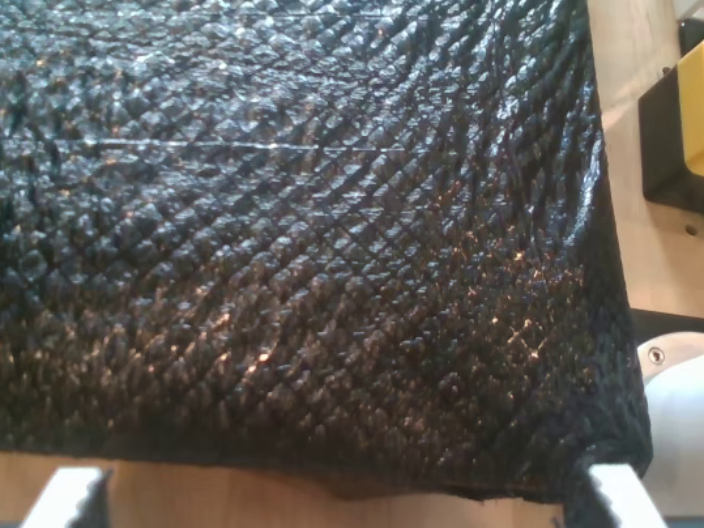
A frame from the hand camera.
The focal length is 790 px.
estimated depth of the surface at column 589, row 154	33 cm.
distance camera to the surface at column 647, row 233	43 cm.
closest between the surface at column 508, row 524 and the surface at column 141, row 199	The surface at column 141, row 199.
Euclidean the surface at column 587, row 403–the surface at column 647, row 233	19 cm.
